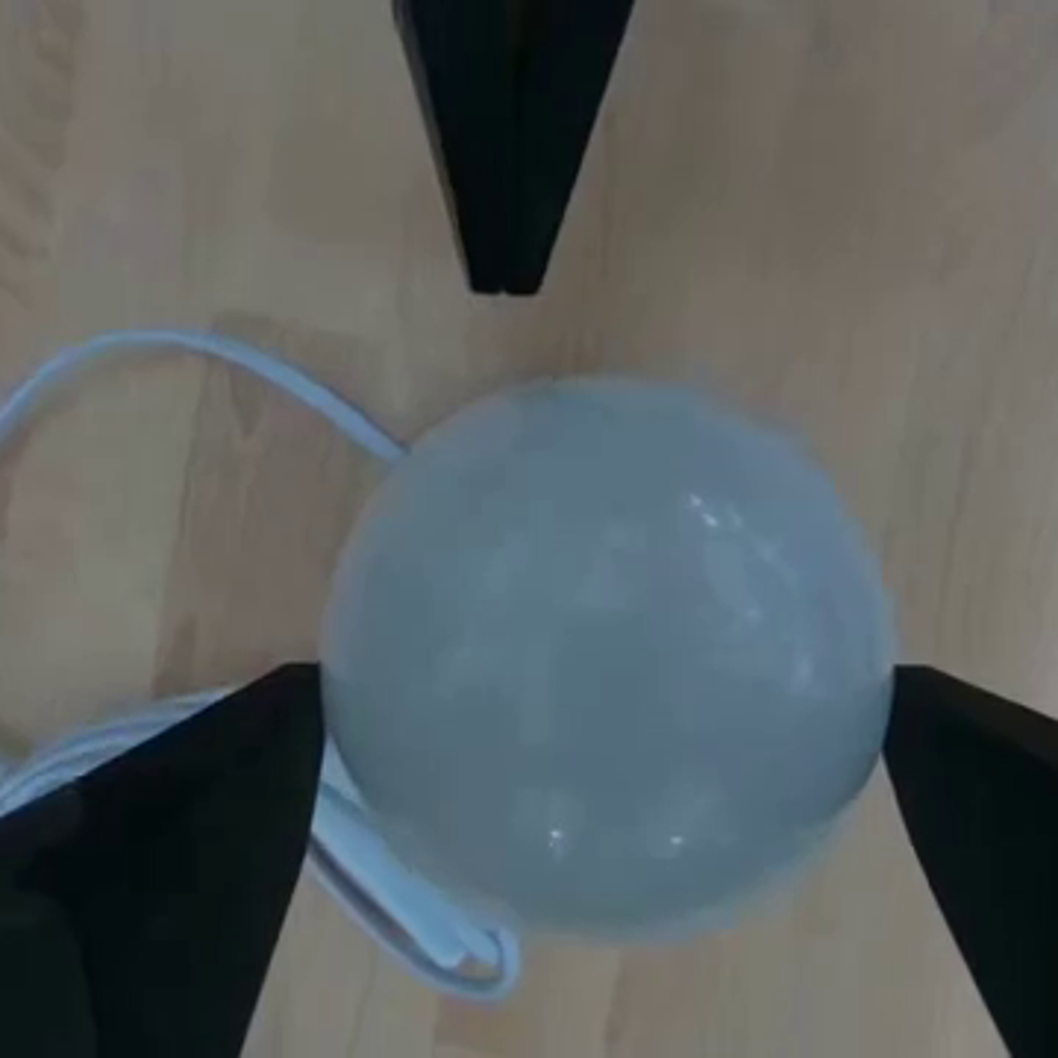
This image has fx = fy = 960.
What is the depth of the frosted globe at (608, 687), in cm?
9.7
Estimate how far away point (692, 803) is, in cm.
9.0
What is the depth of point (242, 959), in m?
0.09
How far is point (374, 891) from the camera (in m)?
0.23
